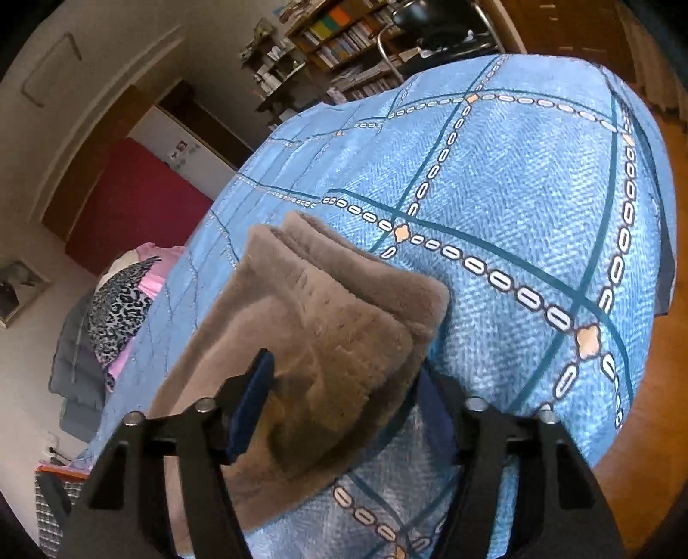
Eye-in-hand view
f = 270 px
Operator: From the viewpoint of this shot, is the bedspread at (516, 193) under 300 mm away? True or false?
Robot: True
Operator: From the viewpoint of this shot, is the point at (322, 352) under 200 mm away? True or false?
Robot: True
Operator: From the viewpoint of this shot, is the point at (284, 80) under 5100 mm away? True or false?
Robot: True
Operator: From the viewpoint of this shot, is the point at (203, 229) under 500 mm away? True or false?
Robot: False
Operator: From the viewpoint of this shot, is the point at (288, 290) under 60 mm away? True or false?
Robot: False
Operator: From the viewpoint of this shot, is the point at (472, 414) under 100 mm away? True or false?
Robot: True
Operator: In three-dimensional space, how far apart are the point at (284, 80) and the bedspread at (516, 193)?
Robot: 2948 mm
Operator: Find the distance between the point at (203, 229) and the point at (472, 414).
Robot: 748 mm
